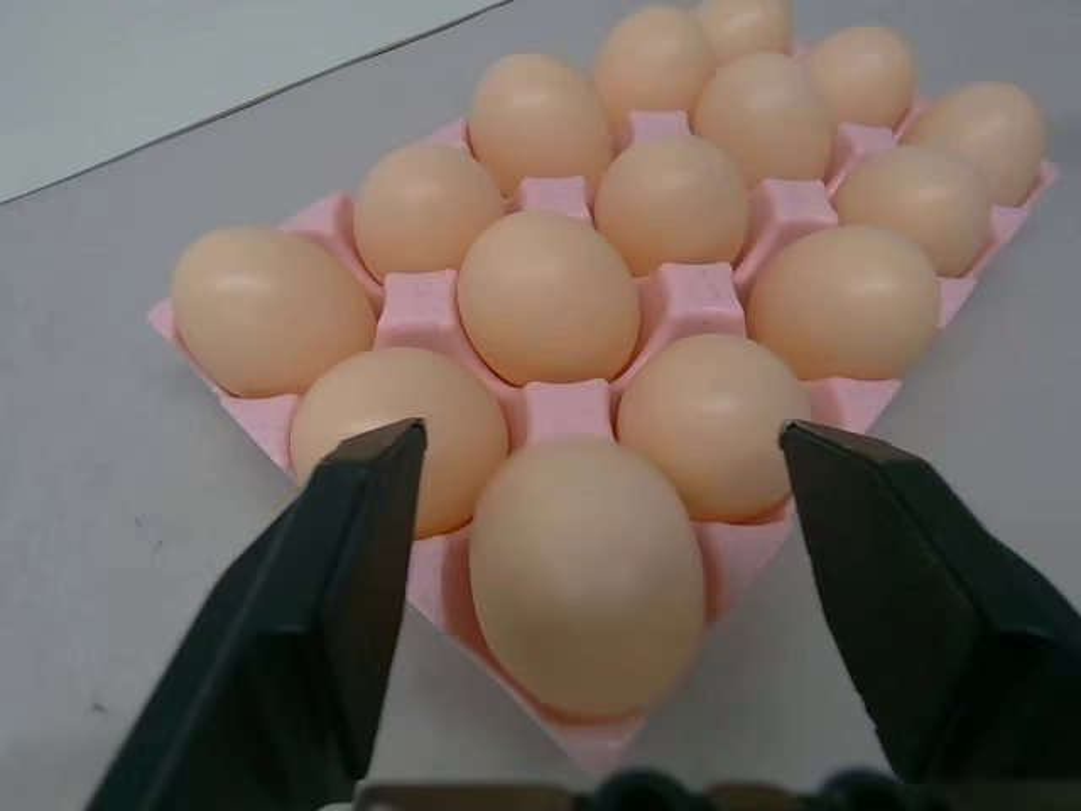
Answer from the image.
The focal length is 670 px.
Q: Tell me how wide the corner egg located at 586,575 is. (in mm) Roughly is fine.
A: 37mm
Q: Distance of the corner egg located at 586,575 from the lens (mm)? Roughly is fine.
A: 96mm
